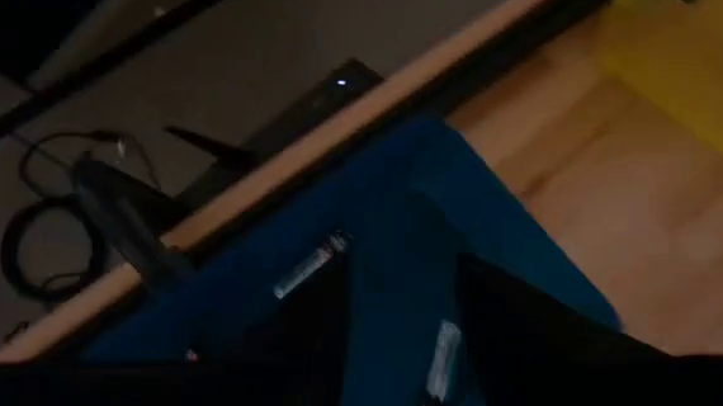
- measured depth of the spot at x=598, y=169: 23.2 cm
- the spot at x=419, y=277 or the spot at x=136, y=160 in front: the spot at x=419, y=277
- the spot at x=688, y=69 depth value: 21.0 cm
